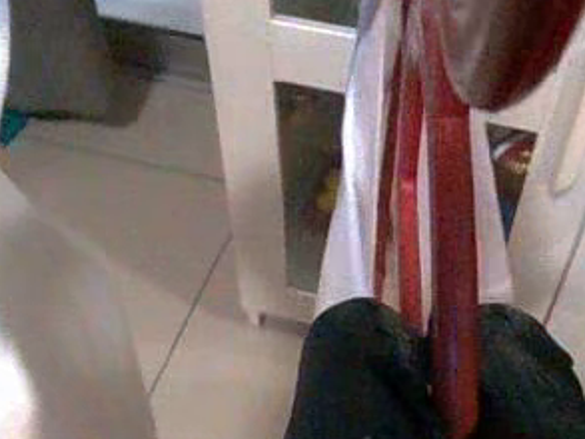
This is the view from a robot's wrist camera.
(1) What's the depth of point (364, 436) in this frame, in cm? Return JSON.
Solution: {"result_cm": 6.5}
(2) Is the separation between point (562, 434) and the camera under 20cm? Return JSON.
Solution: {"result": true}
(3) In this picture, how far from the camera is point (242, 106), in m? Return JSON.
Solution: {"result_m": 0.787}
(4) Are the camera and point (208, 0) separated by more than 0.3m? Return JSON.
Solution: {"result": true}
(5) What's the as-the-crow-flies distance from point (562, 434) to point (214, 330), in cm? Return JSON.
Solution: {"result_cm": 100.4}
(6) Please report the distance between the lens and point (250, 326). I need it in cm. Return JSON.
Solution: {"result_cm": 105.7}
